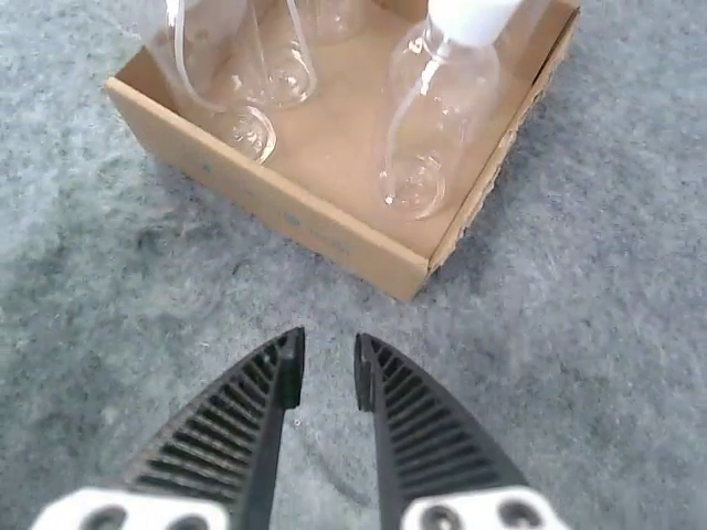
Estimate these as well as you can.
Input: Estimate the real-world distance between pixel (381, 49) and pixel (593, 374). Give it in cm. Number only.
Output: 21.0
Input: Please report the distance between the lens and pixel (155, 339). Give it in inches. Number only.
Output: 9.2
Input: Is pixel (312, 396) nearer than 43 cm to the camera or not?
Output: yes
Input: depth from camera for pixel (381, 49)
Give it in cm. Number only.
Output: 29.1
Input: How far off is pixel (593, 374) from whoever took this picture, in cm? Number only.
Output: 23.2
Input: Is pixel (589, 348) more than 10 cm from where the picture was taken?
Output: yes
